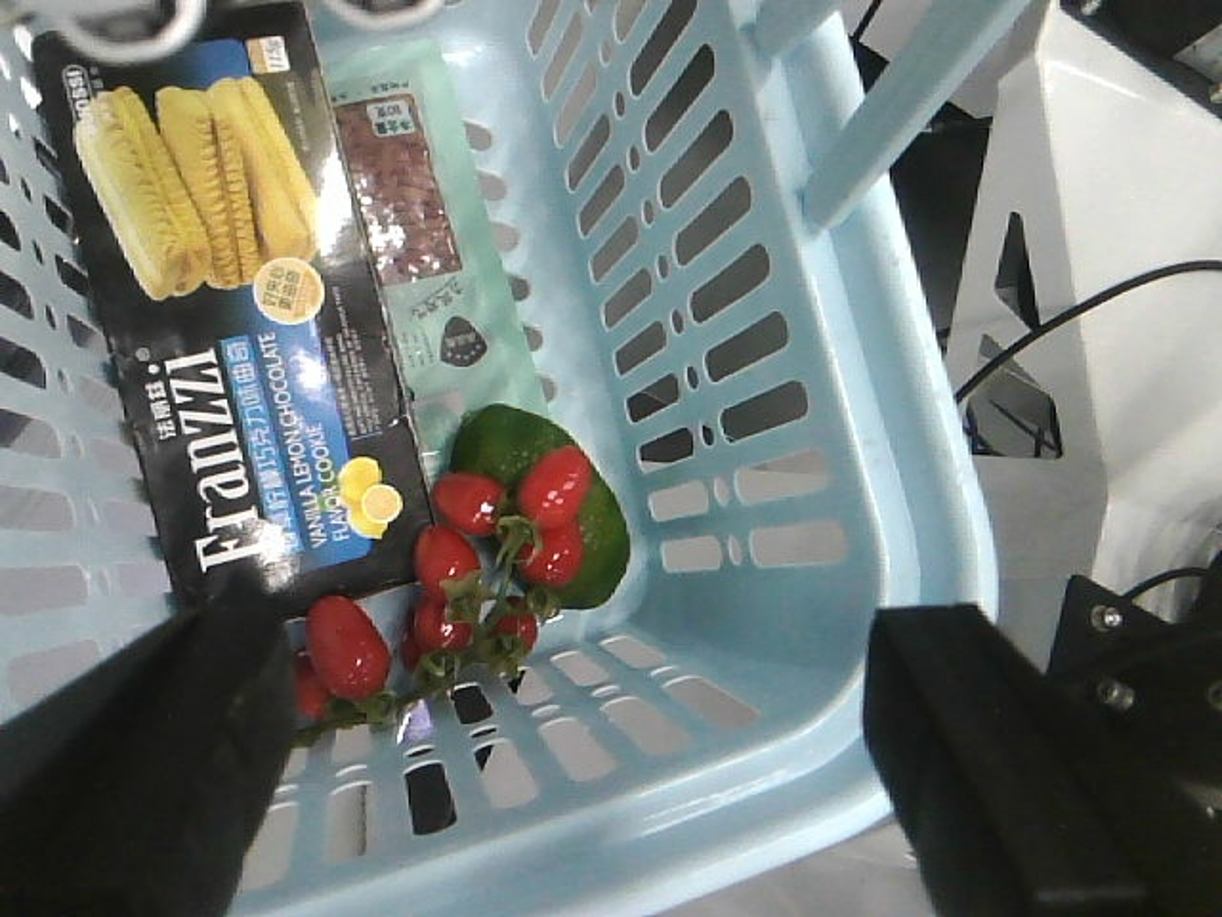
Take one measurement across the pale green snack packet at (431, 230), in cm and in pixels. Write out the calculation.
Physical size: about 14.8 cm
Endpoints: (384, 47), (477, 407)
Size in the image = sqrt((477 - 384)^2 + (407 - 47)^2) = 372 px
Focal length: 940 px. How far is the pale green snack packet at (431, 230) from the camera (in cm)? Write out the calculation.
Depth = focal length * physical size / size in the image = 940 * 14.8 / 372 = 37.4 cm
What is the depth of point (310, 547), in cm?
32.5
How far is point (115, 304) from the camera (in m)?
0.32
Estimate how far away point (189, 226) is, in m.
0.32
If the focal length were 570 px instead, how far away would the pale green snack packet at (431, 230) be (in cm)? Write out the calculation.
Depth = focal length * physical size / size in the image = 570 * 14.8 / 372 = 22.7 cm
